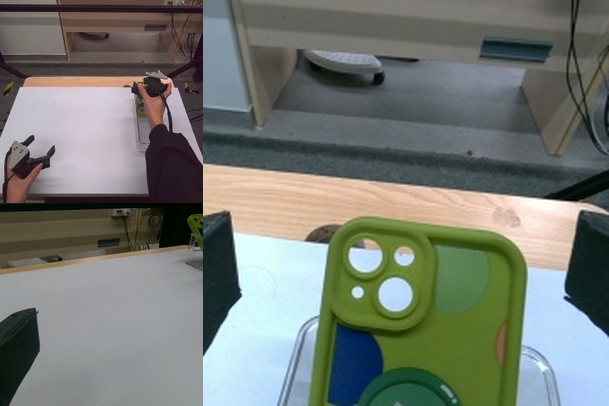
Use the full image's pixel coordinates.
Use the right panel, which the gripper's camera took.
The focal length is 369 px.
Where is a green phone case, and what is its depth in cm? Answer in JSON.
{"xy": [418, 327], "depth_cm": 14.1}
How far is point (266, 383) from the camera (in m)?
0.201
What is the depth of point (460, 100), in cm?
171.5
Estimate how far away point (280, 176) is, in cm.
35.4
